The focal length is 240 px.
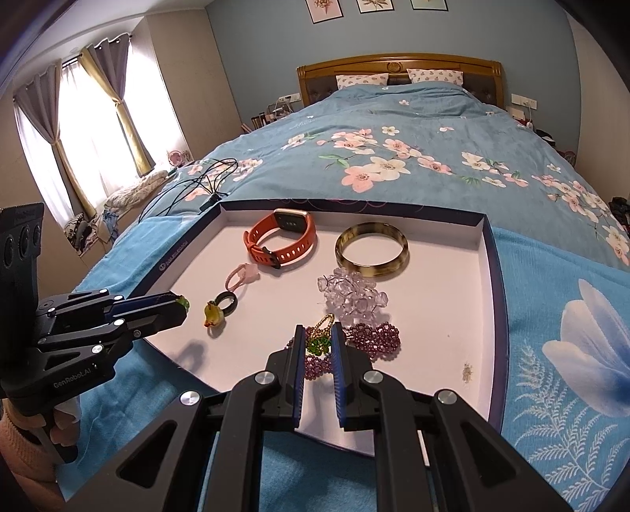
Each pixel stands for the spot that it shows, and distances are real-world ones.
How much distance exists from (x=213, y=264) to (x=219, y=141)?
2642 millimetres

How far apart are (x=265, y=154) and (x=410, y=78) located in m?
1.437

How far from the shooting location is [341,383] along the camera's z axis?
3.09 inches

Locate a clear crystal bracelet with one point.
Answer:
(354, 295)

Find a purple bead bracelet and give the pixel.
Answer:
(374, 339)

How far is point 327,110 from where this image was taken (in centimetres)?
125.9

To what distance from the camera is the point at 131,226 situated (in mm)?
826

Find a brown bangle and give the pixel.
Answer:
(372,250)

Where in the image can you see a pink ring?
[242, 276]

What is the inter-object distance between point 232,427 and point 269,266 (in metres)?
0.170

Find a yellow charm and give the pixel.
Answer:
(221, 307)

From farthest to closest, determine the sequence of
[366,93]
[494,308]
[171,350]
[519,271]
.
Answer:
[366,93], [171,350], [519,271], [494,308]

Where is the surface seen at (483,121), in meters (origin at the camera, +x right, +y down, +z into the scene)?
(0.838, -0.760, 0.812)

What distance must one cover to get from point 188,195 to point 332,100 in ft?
4.174

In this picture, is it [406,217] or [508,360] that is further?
[406,217]

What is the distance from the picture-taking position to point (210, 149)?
216.8 cm

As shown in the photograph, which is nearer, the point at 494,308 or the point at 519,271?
the point at 494,308

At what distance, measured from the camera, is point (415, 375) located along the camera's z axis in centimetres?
12.3

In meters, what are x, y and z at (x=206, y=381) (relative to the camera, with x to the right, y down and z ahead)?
(-0.078, 0.077, 0.147)

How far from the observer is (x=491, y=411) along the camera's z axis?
8.0cm

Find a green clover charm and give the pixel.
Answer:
(318, 342)

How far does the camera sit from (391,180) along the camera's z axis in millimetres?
407

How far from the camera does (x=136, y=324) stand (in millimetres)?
117
